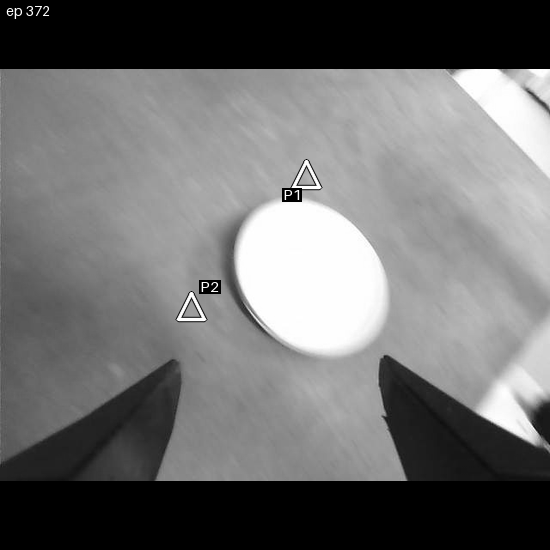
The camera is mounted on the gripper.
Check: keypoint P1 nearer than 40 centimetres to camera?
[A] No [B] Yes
[A]
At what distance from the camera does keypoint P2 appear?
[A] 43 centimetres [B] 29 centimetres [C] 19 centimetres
[A]
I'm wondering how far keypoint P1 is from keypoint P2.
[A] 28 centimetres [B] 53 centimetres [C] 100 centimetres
[A]
